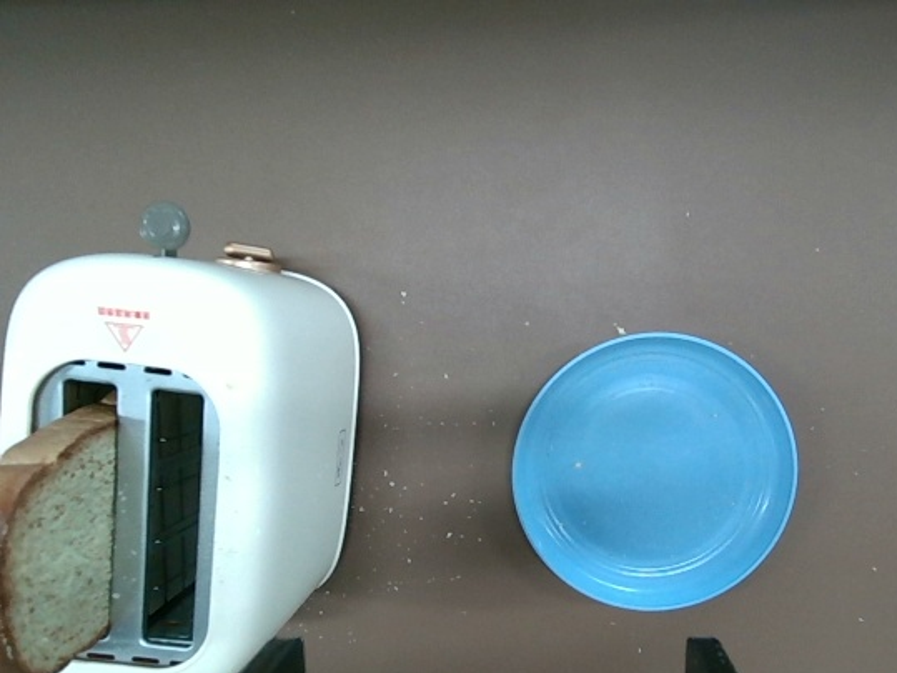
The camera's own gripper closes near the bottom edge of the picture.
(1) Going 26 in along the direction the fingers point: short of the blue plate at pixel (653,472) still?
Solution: No.
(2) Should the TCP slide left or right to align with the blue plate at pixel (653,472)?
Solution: right
